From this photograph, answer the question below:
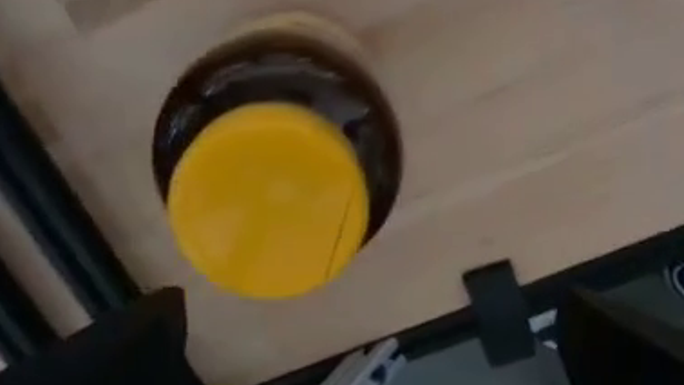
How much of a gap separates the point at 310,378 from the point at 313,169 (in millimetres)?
218

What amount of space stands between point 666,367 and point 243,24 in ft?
0.709

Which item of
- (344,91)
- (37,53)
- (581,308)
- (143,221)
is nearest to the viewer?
(581,308)

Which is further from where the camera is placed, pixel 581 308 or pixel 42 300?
pixel 42 300

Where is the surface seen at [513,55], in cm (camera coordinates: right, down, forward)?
(7.4, -6.0, 26.1)

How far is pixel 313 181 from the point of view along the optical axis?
0.133 meters

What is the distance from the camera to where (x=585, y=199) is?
28.8 cm

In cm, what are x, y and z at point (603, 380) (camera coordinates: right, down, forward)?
(4.1, 3.0, 9.2)

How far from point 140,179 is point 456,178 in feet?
0.495

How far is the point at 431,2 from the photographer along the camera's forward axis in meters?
0.251

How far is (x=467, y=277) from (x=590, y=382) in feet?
0.672

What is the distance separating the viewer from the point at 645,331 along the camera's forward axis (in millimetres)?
85

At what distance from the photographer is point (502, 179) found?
0.282m

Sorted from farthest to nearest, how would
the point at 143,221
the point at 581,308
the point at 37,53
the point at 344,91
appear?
the point at 143,221, the point at 37,53, the point at 344,91, the point at 581,308

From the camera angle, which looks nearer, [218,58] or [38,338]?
[218,58]

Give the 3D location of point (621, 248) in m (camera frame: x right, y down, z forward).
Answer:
(0.141, 0.029, 0.299)

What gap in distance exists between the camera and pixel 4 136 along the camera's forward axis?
0.251 meters

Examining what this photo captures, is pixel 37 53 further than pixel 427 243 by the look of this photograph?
No

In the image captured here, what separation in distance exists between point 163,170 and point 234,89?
3.1 centimetres

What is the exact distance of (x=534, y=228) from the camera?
293 mm

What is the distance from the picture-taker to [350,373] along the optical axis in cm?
30.6

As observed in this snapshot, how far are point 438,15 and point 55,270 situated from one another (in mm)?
220

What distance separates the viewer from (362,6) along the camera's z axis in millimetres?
251
